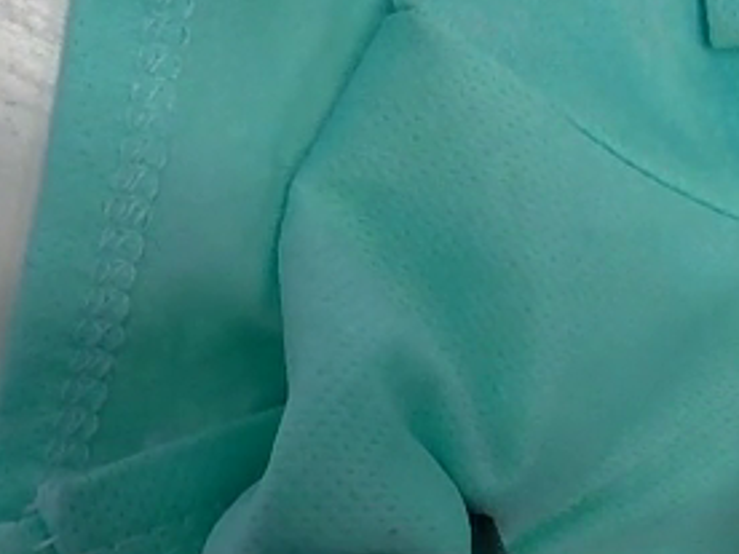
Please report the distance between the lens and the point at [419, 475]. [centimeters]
12.7cm.
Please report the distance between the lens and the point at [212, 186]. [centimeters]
13.4cm.
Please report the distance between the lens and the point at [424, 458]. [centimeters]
13.0cm.
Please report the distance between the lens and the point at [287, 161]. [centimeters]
13.8cm.
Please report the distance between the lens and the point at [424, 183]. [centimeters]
13.9cm.
